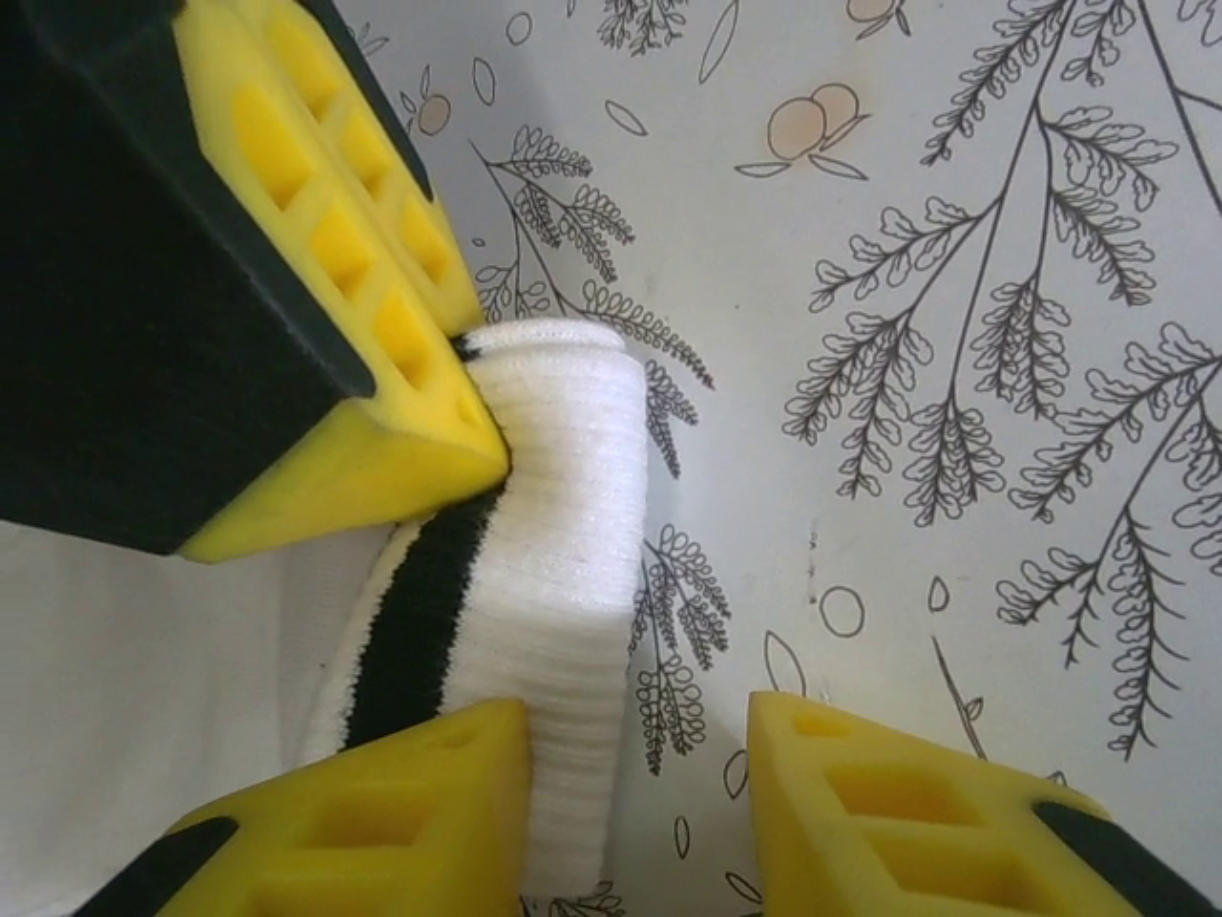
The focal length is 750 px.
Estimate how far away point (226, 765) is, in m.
0.143
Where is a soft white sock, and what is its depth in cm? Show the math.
Position in the image: (499, 597)
Endpoints: (369, 582), (630, 619)
Span in pixels = √((630 - 369)² + (619 - 582)²) = 264 px
Physical span ≈ 3.7 cm
Distance from the camera = focal length · physical span / span in pixels = 750 · 3.7 / 264 = 10.5 cm
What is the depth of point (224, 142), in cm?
6.1
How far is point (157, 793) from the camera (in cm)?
15.1
